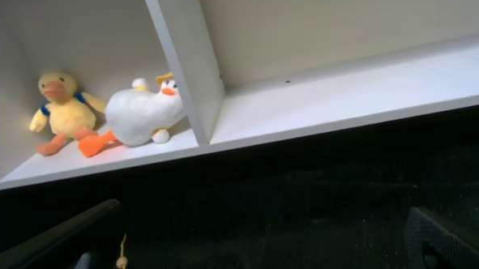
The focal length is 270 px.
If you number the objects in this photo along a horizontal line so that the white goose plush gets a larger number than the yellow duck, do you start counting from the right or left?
Left
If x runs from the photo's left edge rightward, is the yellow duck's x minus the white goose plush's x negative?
Yes
